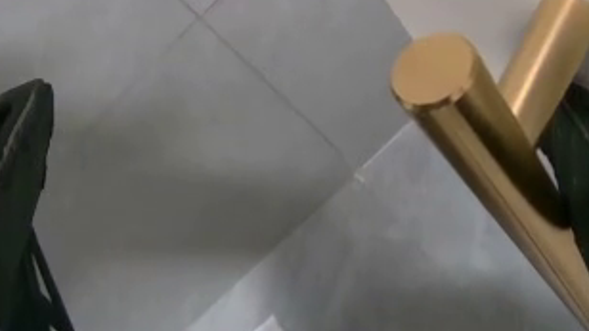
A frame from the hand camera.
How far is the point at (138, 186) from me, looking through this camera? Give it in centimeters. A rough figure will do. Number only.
76
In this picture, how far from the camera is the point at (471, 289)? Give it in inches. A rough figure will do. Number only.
31
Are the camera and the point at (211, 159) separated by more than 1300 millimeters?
Nope
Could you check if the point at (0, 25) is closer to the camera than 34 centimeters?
Nope
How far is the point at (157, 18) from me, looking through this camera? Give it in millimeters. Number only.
620
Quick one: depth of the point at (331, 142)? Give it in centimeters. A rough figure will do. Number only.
87
